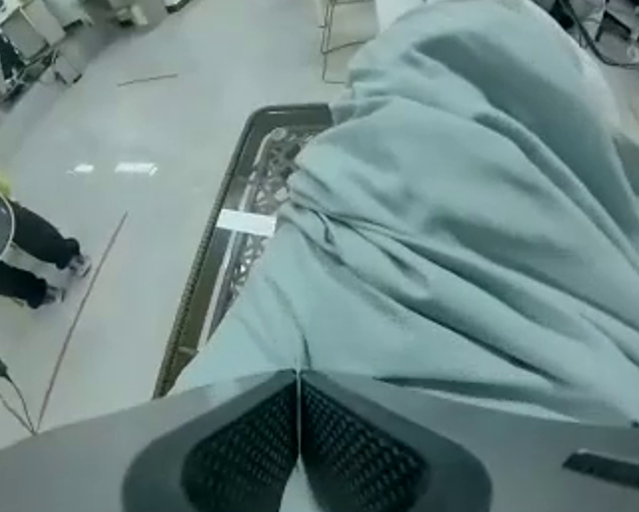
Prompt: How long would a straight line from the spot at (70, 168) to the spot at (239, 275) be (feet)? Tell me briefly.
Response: The distance separating the spot at (70, 168) and the spot at (239, 275) is roughly 7 feet.

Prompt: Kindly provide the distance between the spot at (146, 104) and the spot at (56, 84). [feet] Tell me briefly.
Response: Taking depth into account, the spot at (146, 104) and the spot at (56, 84) are 6 feet apart.

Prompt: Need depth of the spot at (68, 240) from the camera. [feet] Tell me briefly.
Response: Looking through the camera, the spot at (68, 240) is about 4 feet away.

